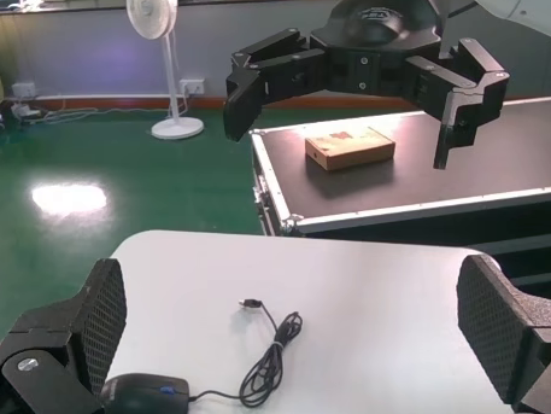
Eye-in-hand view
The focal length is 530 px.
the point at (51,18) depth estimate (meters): 3.5
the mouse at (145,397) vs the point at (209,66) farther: point at (209,66)
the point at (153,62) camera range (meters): 3.7
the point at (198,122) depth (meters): 3.6
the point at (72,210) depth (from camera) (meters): 2.5
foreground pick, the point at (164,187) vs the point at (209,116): point at (164,187)
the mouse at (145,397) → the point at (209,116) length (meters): 3.4
